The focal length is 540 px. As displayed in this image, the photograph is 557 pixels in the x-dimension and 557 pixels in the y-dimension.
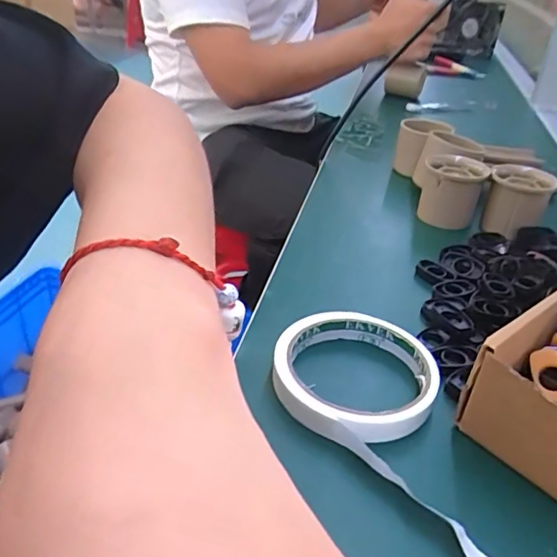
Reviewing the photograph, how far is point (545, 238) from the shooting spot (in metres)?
0.458

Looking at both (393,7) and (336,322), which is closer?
(336,322)

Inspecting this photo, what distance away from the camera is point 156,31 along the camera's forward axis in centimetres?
89.7

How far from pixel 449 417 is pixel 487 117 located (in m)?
0.705

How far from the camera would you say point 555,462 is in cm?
24.4

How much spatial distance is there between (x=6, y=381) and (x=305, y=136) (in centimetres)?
70.9

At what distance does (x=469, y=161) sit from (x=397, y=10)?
1.567ft

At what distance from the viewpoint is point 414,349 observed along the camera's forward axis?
0.326 meters

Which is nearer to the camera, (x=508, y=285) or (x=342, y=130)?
(x=508, y=285)

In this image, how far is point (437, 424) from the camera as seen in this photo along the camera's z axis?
0.297 metres

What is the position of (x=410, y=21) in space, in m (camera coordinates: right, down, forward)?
(0.215, -0.418, 0.885)

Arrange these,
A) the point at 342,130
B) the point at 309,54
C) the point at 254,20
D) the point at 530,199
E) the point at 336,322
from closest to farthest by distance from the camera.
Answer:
1. the point at 336,322
2. the point at 530,199
3. the point at 342,130
4. the point at 309,54
5. the point at 254,20

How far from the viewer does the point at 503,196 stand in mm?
472

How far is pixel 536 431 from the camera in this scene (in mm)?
246

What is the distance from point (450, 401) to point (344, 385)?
2.47 inches

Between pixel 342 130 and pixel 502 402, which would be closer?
pixel 502 402

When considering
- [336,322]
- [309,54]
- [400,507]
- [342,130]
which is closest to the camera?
[400,507]

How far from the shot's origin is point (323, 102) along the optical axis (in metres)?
1.065

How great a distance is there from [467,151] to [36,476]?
49.2cm

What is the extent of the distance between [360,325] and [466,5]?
1.208 meters

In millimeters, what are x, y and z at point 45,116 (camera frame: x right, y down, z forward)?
(-106, -73, 246)

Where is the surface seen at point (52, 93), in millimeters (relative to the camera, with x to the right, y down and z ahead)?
(-104, -85, 248)

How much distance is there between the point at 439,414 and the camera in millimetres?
301
